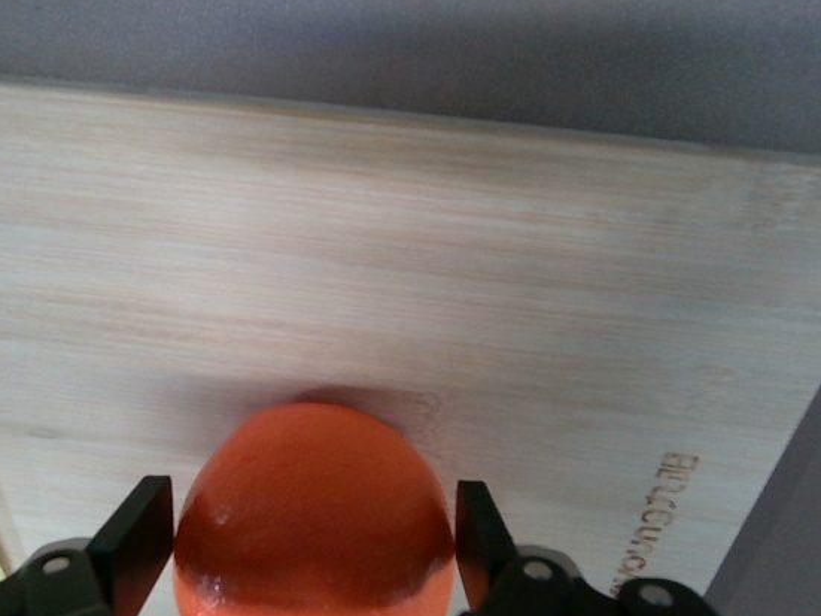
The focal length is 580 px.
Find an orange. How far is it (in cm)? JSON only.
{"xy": [313, 542], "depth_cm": 12.7}
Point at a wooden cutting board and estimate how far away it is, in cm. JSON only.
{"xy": [581, 316], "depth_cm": 15.1}
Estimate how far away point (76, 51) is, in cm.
14.4
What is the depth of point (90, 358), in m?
0.172
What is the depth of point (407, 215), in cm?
14.4
